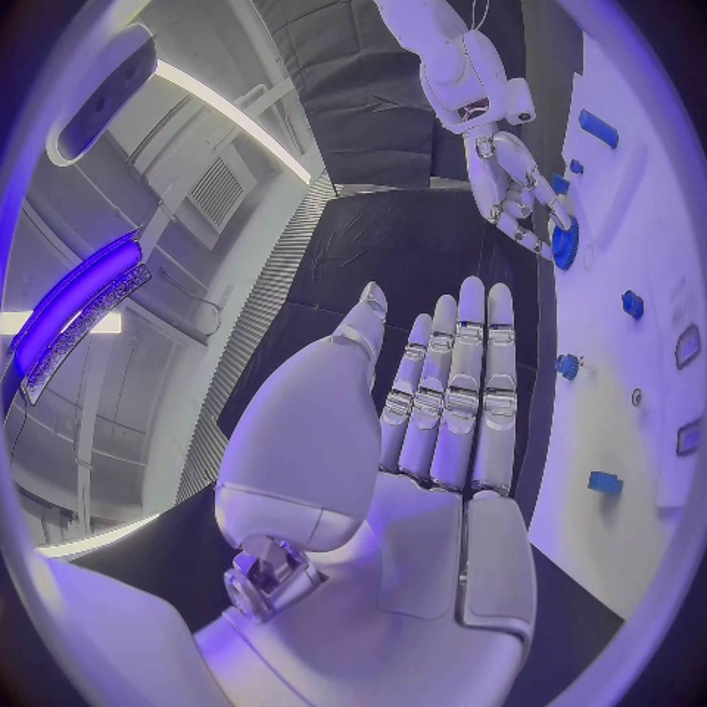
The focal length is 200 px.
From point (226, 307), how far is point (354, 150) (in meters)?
1.381

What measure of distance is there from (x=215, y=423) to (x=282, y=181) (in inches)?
80.00

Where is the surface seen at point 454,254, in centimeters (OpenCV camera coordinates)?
(43.8, -36.9, 79.0)

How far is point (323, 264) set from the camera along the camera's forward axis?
3.725ft

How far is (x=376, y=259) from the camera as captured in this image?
3.181ft

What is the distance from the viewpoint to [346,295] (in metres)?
0.988

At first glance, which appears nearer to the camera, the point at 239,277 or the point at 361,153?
the point at 361,153

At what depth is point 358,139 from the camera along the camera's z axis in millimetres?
927

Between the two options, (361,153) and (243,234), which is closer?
(361,153)

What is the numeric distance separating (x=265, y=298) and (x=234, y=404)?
0.638 m

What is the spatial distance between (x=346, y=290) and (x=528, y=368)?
2.798 ft

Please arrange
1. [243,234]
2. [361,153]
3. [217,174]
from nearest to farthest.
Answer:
[361,153] → [217,174] → [243,234]

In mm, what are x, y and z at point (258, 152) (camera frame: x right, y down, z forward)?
(-1063, -1764, 1566)

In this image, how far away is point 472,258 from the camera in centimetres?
74.5

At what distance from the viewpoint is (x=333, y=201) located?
1310 millimetres

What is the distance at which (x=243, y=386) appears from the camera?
1039mm

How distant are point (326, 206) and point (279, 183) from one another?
1015 mm

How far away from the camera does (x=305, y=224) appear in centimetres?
143.7

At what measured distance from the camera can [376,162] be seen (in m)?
1.019

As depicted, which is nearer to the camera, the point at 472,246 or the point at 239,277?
the point at 472,246

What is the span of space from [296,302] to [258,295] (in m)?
0.464

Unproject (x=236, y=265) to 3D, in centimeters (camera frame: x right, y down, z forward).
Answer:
(-110.4, -66.4, 155.6)

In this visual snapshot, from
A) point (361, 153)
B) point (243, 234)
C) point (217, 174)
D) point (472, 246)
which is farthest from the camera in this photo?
point (243, 234)
